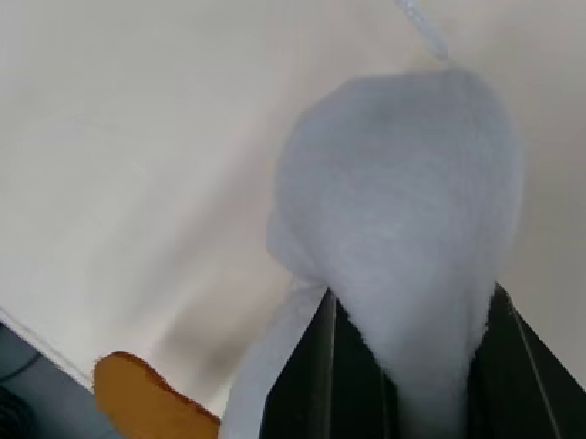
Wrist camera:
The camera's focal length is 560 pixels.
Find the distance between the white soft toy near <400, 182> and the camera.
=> Around 6.5 centimeters
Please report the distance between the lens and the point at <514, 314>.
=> Around 6.8 centimeters
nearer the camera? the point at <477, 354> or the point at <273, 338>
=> The point at <477, 354>
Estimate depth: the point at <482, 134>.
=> Around 6.8 centimeters
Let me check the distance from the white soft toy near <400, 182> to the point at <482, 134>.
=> Around 1.3 centimeters
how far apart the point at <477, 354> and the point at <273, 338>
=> Around 4.0 centimeters
